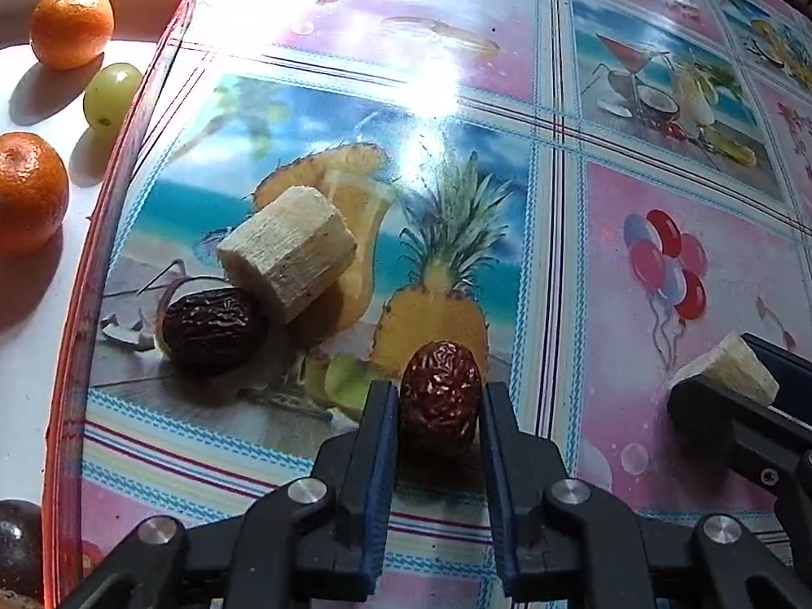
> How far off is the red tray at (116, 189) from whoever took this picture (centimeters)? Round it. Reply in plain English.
The camera sees the red tray at (116, 189) at a depth of 12 centimeters.
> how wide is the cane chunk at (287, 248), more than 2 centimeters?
Yes.
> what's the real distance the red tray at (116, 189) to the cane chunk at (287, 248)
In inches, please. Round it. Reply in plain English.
The red tray at (116, 189) and the cane chunk at (287, 248) sit about 2 inches from each other.
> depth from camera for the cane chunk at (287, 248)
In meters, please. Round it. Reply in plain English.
From the viewpoint of this photo, the cane chunk at (287, 248) is 0.12 meters away.
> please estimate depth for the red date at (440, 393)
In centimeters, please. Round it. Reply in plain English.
From the viewpoint of this photo, the red date at (440, 393) is 12 centimeters away.
